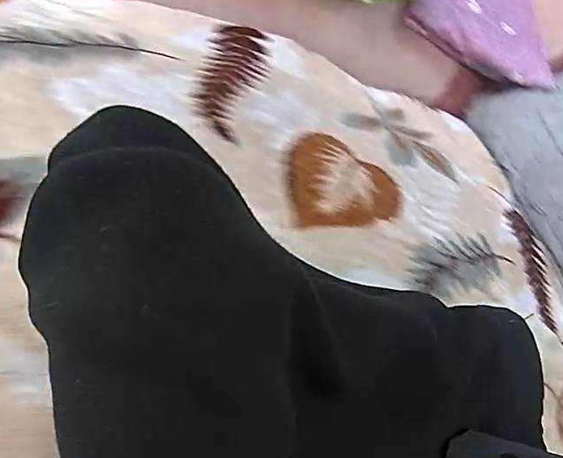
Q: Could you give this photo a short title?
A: Black fabric on a patterned blanket
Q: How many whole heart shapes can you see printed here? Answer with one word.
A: One
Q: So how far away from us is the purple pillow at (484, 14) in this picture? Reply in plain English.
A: Estimated at 662 mm.
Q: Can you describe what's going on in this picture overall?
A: A large piece of black fabric lies across a soft-looking cream blanket printed with leaves and a brown heart. Purple and grey fabrics are partly visible near the upper right, and a pinkish surface runs along the top.
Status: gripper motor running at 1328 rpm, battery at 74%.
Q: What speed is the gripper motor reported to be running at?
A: The gripper motor is running at 1328 rpm.
